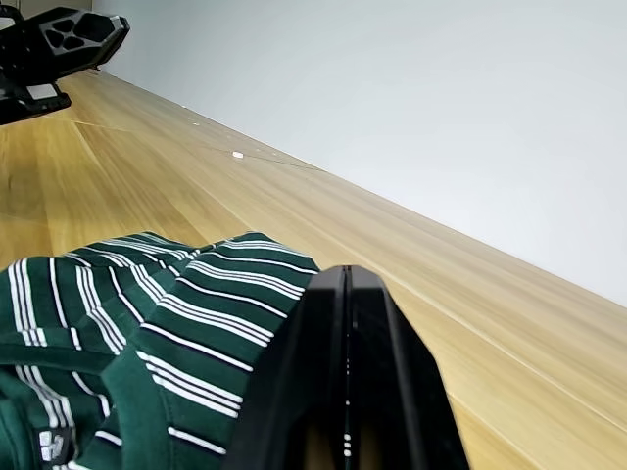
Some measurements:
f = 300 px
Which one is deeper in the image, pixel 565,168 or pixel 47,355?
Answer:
pixel 565,168
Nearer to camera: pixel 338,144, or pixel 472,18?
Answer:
pixel 472,18
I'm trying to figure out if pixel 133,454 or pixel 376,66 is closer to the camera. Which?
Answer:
pixel 133,454
